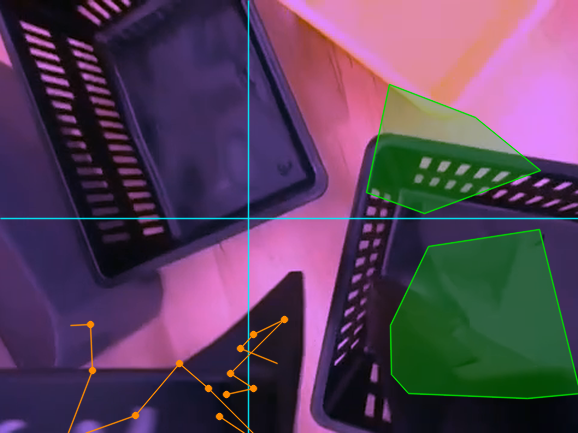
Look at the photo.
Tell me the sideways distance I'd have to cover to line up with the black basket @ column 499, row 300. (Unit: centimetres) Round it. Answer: Right 9 centimeters.
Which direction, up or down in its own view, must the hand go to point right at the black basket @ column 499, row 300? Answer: Down.
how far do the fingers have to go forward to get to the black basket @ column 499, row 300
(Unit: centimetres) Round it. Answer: 7 centimeters.
